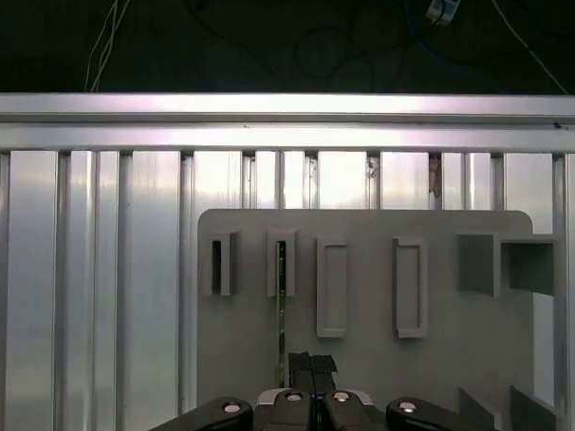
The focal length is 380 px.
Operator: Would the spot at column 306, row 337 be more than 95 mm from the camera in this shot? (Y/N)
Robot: Y
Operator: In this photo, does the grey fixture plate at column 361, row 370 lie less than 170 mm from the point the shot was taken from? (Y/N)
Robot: N
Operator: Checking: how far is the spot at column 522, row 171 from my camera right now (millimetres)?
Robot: 241 mm.
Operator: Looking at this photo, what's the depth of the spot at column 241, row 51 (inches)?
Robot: The depth is 42.3 in.
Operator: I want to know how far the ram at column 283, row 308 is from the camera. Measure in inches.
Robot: Maybe 8.9 in.
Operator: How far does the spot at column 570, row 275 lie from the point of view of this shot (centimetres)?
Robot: 23.8 cm, roughly.
